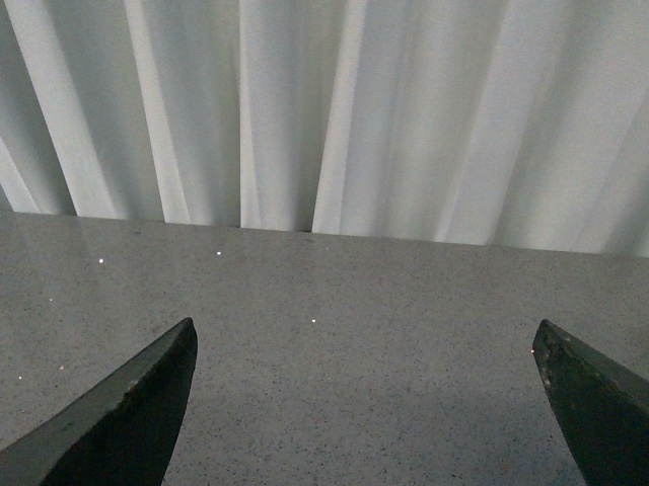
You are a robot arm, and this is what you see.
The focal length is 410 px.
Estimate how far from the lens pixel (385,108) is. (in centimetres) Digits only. 54.4
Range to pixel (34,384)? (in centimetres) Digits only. 40.1
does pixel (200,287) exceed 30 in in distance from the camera no
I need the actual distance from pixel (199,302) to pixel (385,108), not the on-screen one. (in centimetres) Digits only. 35.4
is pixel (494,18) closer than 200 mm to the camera no
